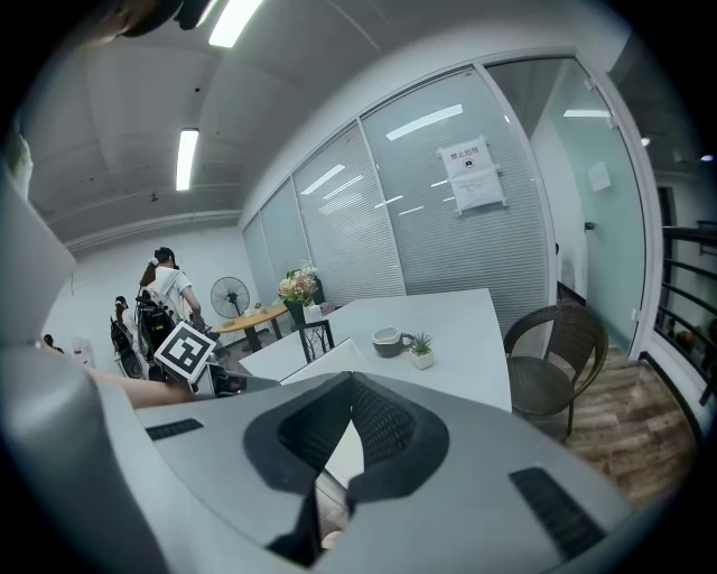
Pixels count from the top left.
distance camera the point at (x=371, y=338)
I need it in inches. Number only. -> 26.4
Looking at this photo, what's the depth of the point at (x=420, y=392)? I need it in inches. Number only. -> 3.1
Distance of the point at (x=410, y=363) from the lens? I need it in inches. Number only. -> 17.6
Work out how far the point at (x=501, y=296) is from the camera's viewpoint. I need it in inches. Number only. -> 37.4
